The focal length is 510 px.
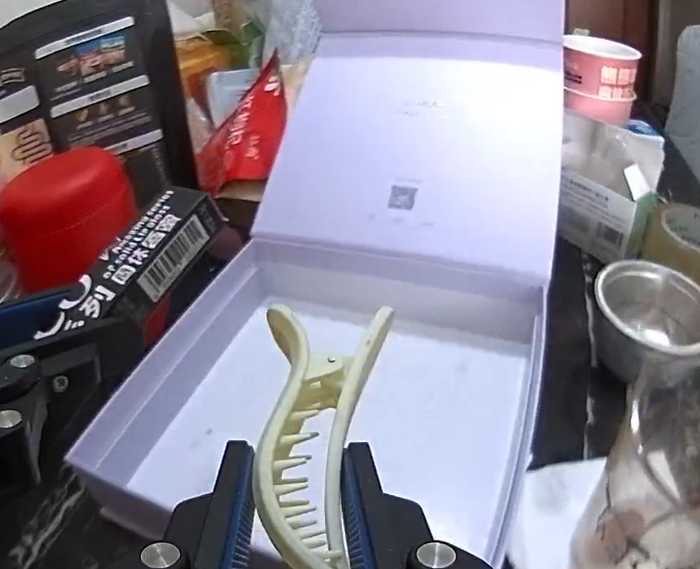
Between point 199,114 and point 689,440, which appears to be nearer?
point 689,440

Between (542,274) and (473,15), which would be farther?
(473,15)

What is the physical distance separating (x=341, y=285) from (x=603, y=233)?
9.43 inches

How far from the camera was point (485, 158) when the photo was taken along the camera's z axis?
353 millimetres

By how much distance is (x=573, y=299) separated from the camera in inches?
15.40

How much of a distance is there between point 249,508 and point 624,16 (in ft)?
13.01

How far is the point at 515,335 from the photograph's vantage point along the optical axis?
34.4cm

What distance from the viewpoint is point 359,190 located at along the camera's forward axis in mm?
370

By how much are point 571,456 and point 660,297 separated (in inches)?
5.82

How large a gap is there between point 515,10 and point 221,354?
0.36 m

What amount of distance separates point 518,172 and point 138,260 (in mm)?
274

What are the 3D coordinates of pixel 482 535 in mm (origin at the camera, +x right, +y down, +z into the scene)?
(72, 129, 238)

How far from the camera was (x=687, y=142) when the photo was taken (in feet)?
2.12

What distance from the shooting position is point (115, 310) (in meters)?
0.15

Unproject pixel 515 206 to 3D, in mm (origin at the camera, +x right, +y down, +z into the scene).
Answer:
(114, -54, 336)

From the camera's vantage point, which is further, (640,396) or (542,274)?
(542,274)

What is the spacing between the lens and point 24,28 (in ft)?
1.03

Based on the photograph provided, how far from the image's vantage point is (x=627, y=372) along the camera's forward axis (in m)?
0.30

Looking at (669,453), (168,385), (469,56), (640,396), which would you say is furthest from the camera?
(469,56)

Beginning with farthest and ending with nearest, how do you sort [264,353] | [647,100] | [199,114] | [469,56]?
[647,100]
[199,114]
[469,56]
[264,353]

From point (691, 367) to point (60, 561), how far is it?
0.34 metres

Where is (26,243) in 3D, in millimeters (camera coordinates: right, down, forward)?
(-209, -30, 285)

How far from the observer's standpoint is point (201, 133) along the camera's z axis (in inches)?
20.61
